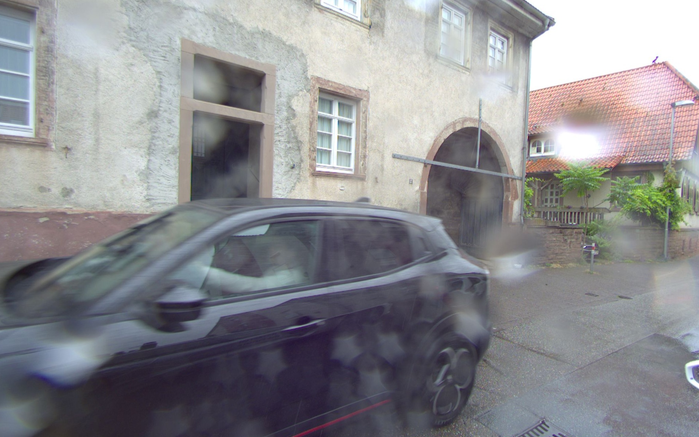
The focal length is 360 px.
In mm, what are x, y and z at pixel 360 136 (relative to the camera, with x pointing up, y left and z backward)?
(1618, -224, -7388)

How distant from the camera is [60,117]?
4487mm

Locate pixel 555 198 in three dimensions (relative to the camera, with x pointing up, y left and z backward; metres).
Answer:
(1.07, -11.32, -19.74)

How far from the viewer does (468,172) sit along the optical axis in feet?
38.7

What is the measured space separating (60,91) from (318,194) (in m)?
3.89

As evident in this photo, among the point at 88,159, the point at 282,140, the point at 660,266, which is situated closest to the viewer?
the point at 88,159

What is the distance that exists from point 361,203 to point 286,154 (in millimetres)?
1878

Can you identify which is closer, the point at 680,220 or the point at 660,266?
the point at 660,266

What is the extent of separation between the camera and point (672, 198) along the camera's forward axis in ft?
51.0

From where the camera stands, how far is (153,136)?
5.08 metres

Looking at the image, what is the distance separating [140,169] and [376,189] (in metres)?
4.30

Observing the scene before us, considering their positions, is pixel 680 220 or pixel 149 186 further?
pixel 680 220

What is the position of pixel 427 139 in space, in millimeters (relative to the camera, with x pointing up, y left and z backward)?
(1796, -1826, -8523)

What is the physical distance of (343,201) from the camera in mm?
7139

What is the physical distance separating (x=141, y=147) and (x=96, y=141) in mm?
515

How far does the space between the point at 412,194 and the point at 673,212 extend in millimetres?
14344

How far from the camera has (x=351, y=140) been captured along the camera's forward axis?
7427 millimetres

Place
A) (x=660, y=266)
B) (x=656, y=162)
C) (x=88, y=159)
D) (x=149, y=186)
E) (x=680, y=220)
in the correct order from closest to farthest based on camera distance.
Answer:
(x=88, y=159) < (x=149, y=186) < (x=660, y=266) < (x=656, y=162) < (x=680, y=220)

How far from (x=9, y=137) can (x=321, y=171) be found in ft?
13.9

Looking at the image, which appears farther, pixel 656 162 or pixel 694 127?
pixel 694 127

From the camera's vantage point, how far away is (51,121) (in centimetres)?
445

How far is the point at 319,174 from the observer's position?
22.2 feet

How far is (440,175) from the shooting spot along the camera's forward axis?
1293 cm
